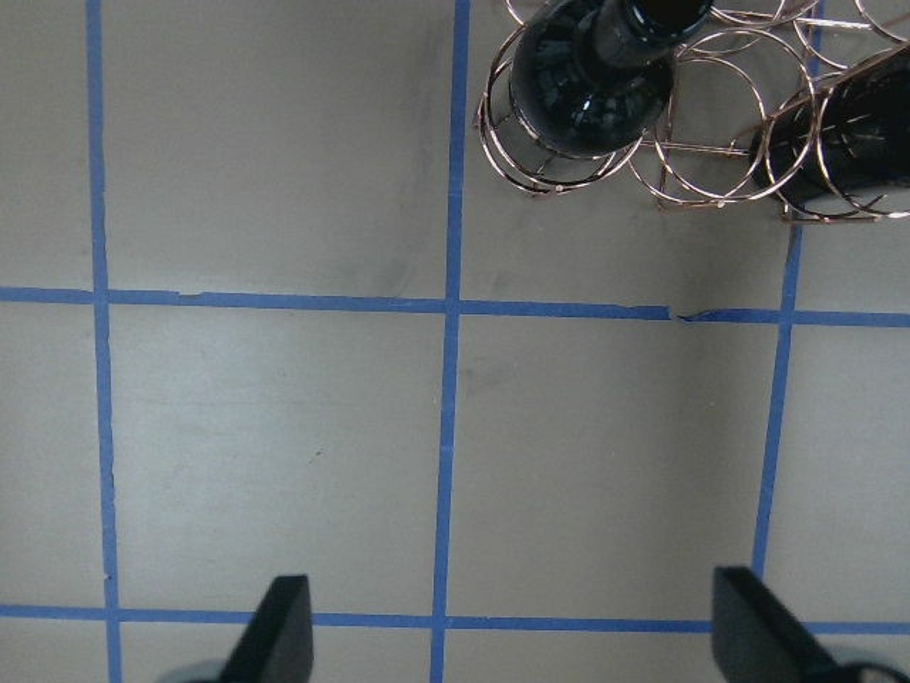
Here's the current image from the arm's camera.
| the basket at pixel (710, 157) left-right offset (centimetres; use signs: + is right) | 16.0 |
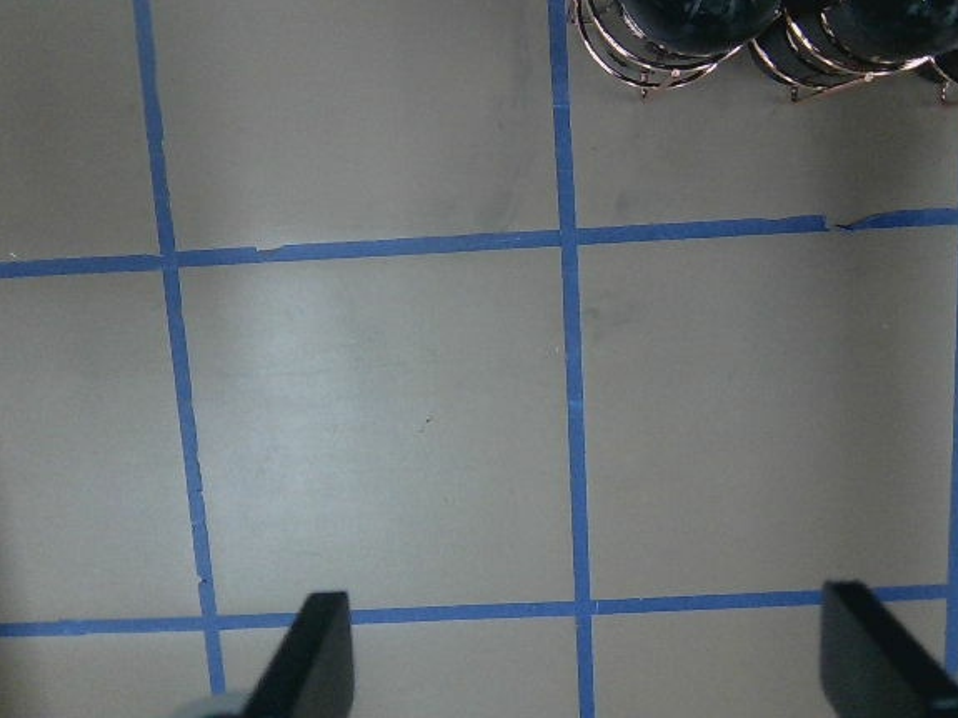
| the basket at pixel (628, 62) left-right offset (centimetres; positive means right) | 4.8 |
